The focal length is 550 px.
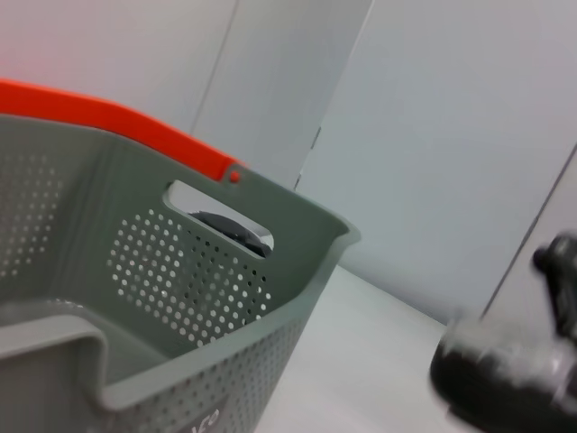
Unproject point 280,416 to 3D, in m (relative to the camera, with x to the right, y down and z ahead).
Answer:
(-0.002, 0.173, 0.486)

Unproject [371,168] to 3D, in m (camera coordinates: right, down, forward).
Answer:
(0.155, -0.091, 0.956)

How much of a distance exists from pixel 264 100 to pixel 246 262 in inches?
15.05

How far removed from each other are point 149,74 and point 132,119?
98mm

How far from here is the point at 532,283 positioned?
0.856m

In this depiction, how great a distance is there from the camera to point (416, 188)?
922mm

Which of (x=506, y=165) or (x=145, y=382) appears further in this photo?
(x=506, y=165)

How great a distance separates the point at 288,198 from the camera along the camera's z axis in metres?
0.434

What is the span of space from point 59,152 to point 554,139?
27.43 inches

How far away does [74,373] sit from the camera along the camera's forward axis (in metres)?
0.164

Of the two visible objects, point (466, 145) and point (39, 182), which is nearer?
point (39, 182)

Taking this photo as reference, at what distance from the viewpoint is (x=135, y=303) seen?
49.7cm

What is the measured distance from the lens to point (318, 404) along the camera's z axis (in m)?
0.527

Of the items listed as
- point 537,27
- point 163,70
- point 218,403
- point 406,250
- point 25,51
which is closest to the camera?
point 218,403

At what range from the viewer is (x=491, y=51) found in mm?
847

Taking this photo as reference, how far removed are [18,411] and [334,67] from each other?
0.851 metres

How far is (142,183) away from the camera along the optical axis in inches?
19.04

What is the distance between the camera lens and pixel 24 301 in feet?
1.579

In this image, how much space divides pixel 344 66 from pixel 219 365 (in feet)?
2.592

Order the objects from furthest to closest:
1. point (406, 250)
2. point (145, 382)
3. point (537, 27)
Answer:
point (406, 250) > point (537, 27) > point (145, 382)

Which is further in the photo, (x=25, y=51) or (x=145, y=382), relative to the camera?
(x=25, y=51)

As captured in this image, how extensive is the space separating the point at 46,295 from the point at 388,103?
25.19 inches

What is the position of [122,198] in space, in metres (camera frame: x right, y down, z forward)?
(-0.142, -0.019, 0.488)
